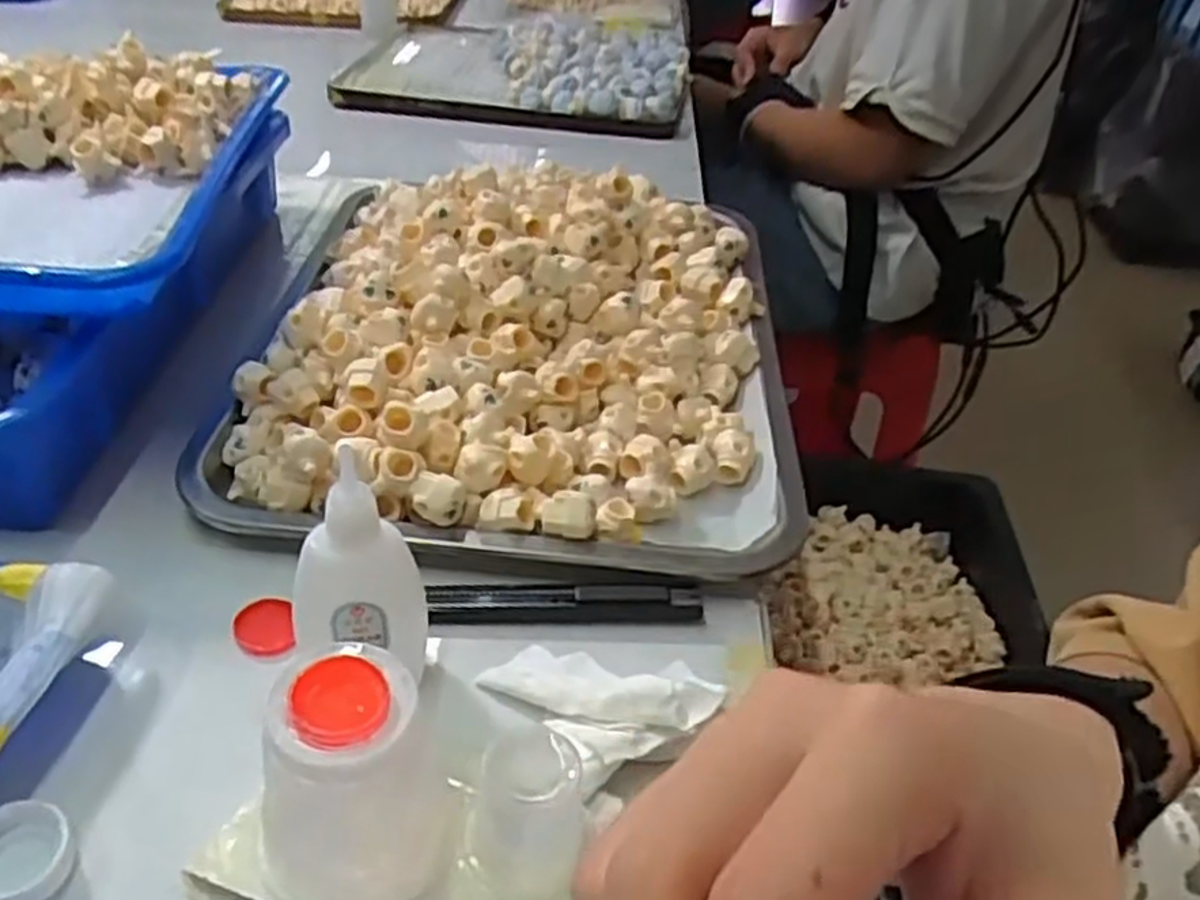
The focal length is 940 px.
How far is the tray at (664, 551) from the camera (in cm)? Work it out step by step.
Edges: (182, 448), (804, 515)
Physical span ≈ 31.5 cm
Span in the image = √((804 - 182)² + (515 - 448)²) = 626 px
Distance from the camera = focal length · physical span / span in the image = 940 · 31.5 / 626 = 47.3 cm
